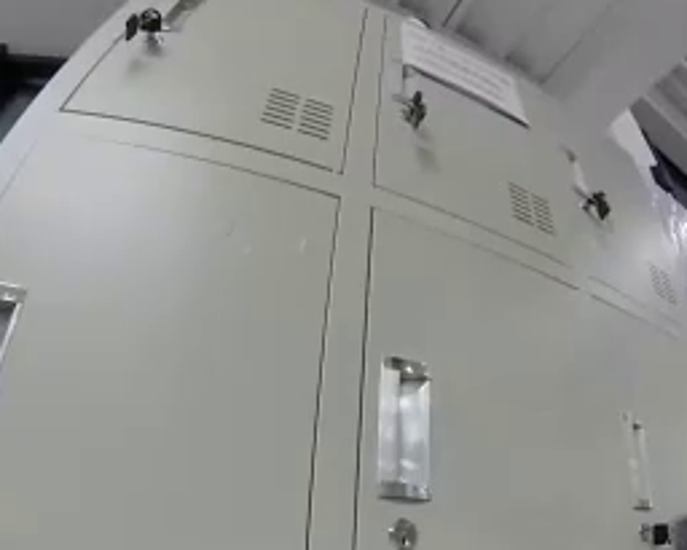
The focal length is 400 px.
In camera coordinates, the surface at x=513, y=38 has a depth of 161.9 cm.
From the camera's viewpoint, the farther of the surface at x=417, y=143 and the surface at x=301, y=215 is the surface at x=417, y=143.
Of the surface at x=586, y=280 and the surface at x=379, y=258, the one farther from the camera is the surface at x=586, y=280.
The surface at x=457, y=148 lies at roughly 49.5 cm from the camera.
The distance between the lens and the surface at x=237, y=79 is 42.9 cm.
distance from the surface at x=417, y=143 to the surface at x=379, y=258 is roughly 18.7 cm
